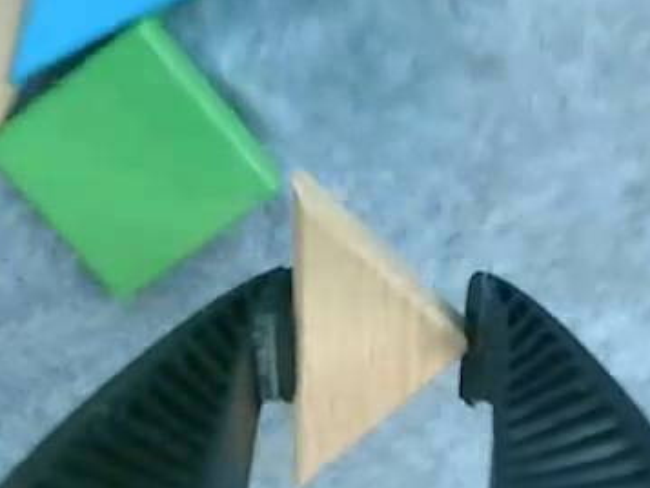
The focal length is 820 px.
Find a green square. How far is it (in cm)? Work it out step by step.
Location: (132, 155)
Endpoints: (65, 76), (201, 245)
Span in pixels = √((201 − 65)² + (245 − 76)²) = 217 px
True span ≈ 3.6 cm
Distance = focal length × true span ÷ span in pixels = 820 × 3.6 ÷ 217 = 13.6 cm
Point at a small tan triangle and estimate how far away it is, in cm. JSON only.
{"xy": [374, 334], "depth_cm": 11.5}
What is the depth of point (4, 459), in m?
0.16
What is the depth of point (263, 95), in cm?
14.2
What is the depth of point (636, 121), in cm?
14.7
